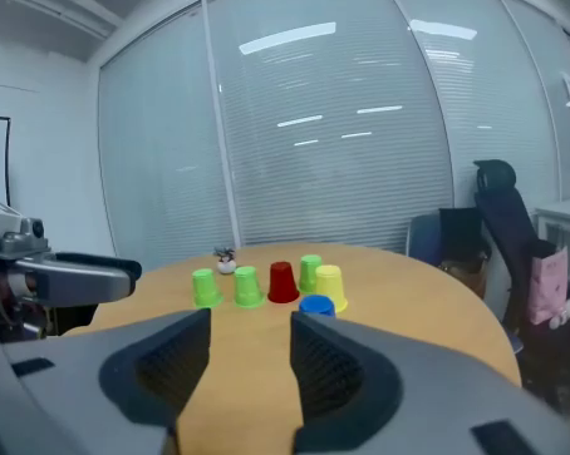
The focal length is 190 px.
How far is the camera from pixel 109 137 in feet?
3.060

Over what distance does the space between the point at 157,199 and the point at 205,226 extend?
0.372 m

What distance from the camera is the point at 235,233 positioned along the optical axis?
3.095 ft

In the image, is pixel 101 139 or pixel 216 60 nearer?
pixel 216 60

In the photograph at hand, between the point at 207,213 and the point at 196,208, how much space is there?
76 millimetres

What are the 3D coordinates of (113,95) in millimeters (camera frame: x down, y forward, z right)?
(-1001, 866, -1245)

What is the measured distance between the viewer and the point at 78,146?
83.9 cm

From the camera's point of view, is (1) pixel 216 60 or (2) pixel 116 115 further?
(2) pixel 116 115

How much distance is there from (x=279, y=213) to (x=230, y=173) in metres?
0.318

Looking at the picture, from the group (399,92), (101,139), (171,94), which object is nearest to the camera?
(399,92)

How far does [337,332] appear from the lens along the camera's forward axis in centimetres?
8.7

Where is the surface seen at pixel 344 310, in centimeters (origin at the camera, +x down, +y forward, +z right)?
(16.3, 36.5, 12.1)

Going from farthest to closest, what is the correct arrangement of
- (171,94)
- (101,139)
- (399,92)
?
(101,139)
(171,94)
(399,92)

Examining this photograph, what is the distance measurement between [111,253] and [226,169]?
119.0 cm

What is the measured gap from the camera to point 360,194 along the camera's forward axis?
0.850m

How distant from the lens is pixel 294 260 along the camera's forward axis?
2.215 feet

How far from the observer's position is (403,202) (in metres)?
0.830

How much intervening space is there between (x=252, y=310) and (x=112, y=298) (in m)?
0.311

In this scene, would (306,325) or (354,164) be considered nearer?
(306,325)

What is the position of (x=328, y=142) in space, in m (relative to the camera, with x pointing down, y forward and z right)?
(-0.384, 0.822, 0.206)

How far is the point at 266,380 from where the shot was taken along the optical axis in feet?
0.713

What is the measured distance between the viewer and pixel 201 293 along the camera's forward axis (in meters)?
0.389

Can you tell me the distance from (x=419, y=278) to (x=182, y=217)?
108.5cm
